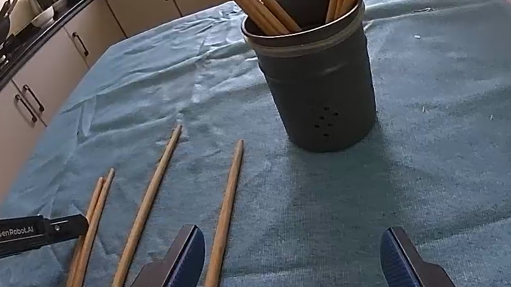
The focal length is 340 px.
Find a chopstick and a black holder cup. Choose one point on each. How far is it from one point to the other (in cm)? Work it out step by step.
Chopstick: at (213, 272), depth ≈ 19.6 cm
Black holder cup: at (317, 70), depth ≈ 19.7 cm
Difference in the image plane ≈ 14.0 cm
Depth difference = 19.7 - 19.6 = 0.1 cm
Distance = √(difference in the image plane² + depth difference²) = √(14.0² + 0.1²) = 14.0 cm
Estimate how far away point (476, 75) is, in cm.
26.2
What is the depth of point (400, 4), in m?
0.384
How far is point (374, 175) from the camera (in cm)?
22.2
